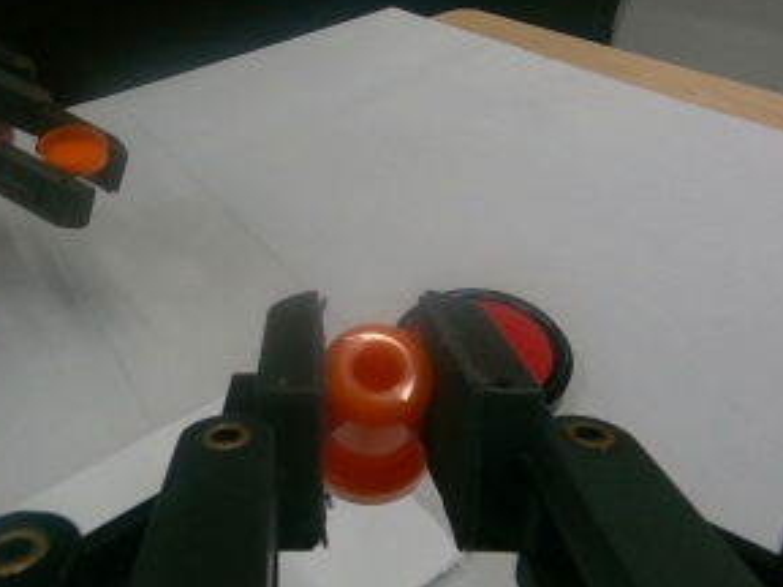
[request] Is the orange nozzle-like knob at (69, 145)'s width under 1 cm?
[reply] No
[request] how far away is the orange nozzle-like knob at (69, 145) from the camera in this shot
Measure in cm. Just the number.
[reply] 23.9
